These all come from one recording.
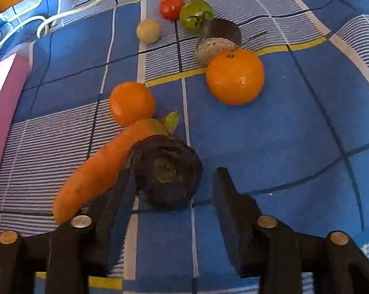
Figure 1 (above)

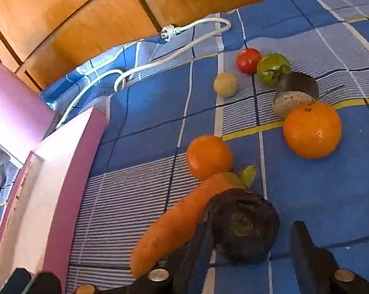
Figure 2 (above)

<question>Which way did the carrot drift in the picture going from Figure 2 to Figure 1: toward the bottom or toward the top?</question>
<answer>toward the top</answer>
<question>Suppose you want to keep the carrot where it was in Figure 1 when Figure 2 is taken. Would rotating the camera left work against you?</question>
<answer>yes</answer>
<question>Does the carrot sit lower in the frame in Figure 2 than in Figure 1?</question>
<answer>yes</answer>
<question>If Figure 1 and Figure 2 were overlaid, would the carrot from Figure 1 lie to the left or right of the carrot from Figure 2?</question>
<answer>left</answer>
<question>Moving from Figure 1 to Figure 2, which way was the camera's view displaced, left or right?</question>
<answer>left</answer>
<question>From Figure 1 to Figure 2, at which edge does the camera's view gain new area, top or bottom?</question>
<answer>top</answer>
